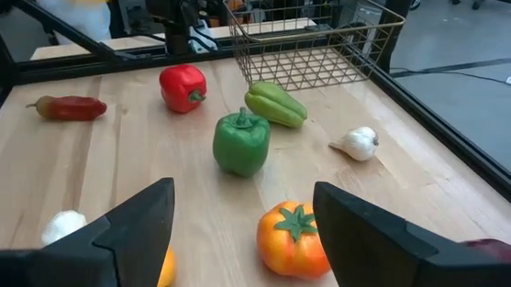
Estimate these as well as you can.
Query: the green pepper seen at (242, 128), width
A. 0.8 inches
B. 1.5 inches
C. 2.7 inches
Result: C
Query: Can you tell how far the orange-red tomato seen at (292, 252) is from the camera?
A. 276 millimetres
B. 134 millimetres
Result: A
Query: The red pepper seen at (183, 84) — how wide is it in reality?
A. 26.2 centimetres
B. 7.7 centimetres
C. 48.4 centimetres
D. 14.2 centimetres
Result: B
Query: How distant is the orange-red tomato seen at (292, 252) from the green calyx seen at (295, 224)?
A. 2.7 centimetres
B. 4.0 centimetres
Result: A
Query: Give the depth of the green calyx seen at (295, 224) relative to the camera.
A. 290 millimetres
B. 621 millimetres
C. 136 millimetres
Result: A
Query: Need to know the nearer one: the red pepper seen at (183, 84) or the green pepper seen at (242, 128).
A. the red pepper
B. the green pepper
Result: B
